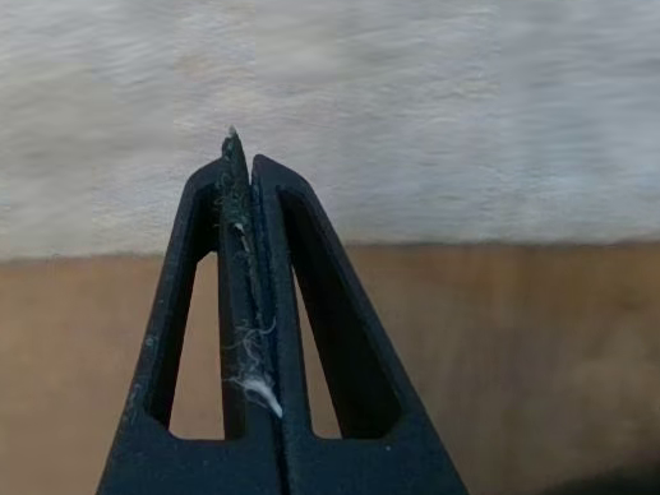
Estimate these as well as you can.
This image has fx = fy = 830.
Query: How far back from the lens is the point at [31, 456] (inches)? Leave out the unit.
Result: 21.0
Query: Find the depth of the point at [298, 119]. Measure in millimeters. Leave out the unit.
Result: 444
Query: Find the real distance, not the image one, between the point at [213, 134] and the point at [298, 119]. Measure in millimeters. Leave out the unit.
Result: 45
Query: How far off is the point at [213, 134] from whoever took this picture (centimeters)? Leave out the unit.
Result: 44.2
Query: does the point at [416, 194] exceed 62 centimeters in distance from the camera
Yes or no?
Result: no
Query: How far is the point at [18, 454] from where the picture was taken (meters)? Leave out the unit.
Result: 0.531
